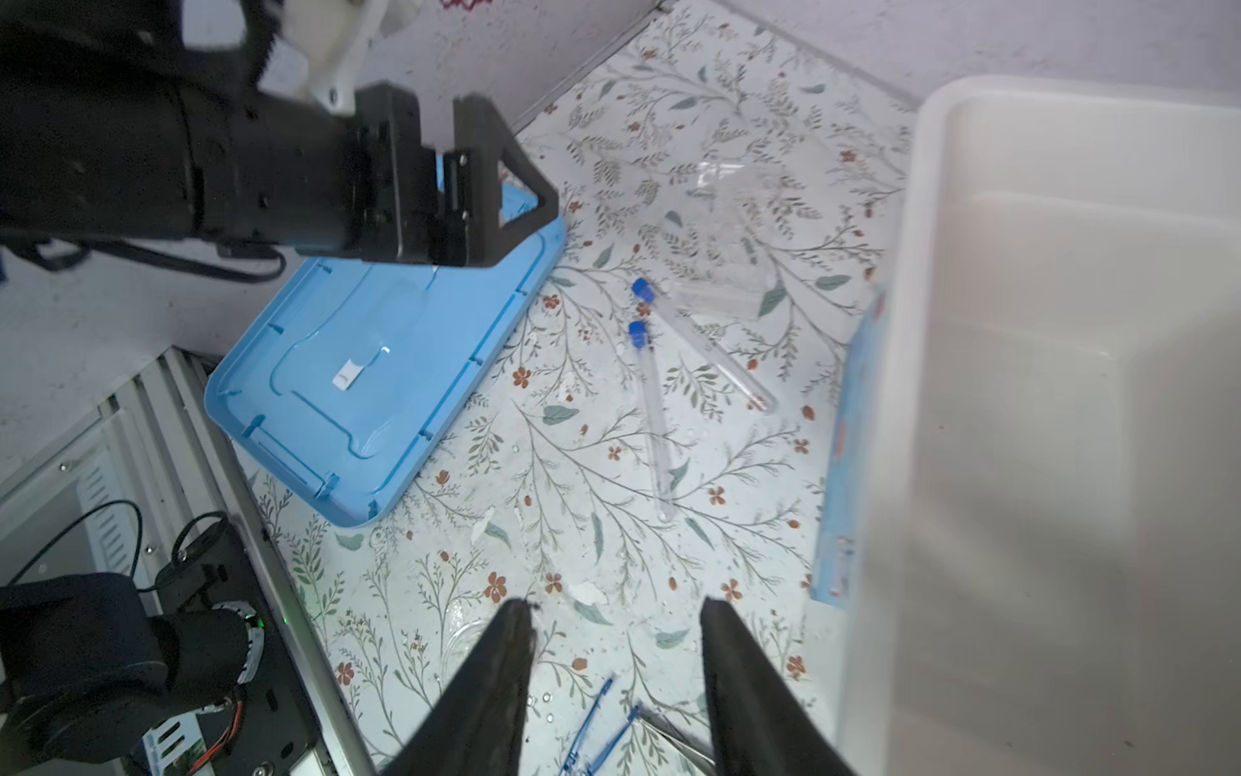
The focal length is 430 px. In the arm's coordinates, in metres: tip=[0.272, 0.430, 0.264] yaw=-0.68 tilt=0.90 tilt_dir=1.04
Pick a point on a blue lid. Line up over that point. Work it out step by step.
Blue lid: pixel (346, 378)
Going straight down, the gripper lands at: (671, 594)
Gap right in the picture ~ -0.299 m
Gap up in the picture ~ 0.175 m
Picture right, in the arm's axes = (cos(yaw), sin(yaw)) = (cos(-0.68), sin(-0.68)) = (0.778, -0.629)
Picture up, in the arm's axes = (-sin(yaw), cos(yaw)) = (0.629, 0.778)
Move = gap right * picture right + gap up * picture up = -0.299 * (0.778, -0.629) + 0.175 * (0.629, 0.778) = (-0.123, 0.324) m
New position = tip + move = (0.272, 0.430) + (-0.123, 0.324) = (0.149, 0.754) m
Length of the move = sqrt((-0.123)**2 + 0.324**2) = 0.347 m
Lined up already (within 0.02 m)? 0.347 >= 0.02, so no
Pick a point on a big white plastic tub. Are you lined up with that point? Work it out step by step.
Big white plastic tub: pixel (1044, 642)
Going straight down, the gripper lands at: (671, 594)
Gap right in the picture ~ 0.233 m
Gap up in the picture ~ -0.026 m
Picture right, in the arm's axes = (cos(yaw), sin(yaw)) = (cos(-0.68), sin(-0.68)) = (0.778, -0.629)
Picture up, in the arm's axes = (-sin(yaw), cos(yaw)) = (0.629, 0.778)
Move = gap right * picture right + gap up * picture up = 0.233 * (0.778, -0.629) + (-0.026) * (0.629, 0.778) = (0.165, -0.167) m
New position = tip + move = (0.272, 0.430) + (0.165, -0.167) = (0.437, 0.263) m
Length of the move = sqrt(0.165**2 + (-0.167)**2) = 0.235 m
Lined up (within 0.02 m)? 0.235 >= 0.02, so no
